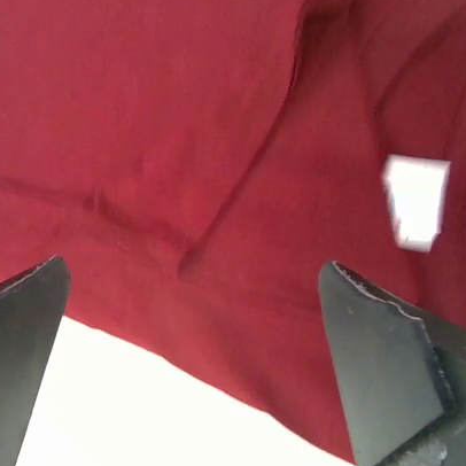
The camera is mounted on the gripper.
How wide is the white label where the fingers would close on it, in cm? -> 2.3 centimeters
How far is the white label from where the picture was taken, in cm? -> 19.1 centimeters
